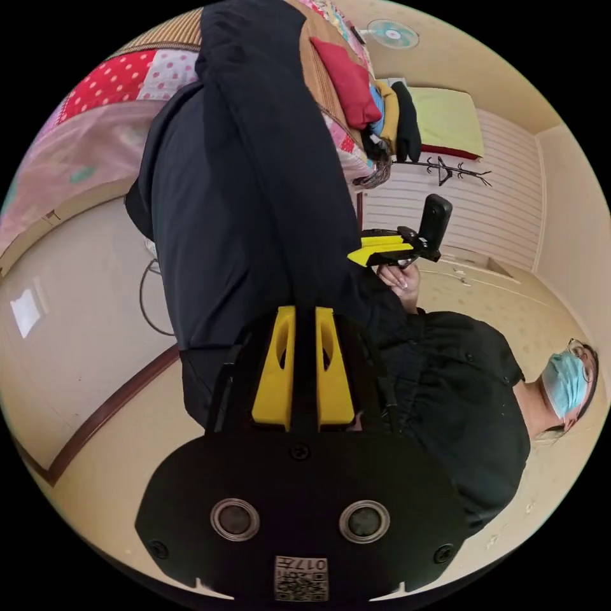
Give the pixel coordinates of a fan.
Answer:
[392,32]

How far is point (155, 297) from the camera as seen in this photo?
0.586 m

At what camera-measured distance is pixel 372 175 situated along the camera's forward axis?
2.724 feet

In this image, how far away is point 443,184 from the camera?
1572 millimetres

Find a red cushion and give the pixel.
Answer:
(344, 80)

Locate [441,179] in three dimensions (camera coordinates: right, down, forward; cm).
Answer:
(167.3, -167.6, 152.4)

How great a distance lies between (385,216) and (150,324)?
9.348 ft

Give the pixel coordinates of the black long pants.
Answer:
(241, 191)

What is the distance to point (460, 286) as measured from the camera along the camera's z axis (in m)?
1.030

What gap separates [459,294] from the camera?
92.9cm

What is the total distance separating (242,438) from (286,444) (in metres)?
0.015

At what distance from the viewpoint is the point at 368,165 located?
0.691 metres

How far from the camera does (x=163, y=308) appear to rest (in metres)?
0.628

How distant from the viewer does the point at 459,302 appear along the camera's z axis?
2.822 ft

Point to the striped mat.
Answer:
[314,57]

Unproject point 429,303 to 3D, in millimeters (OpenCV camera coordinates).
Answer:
(669, -48, 874)
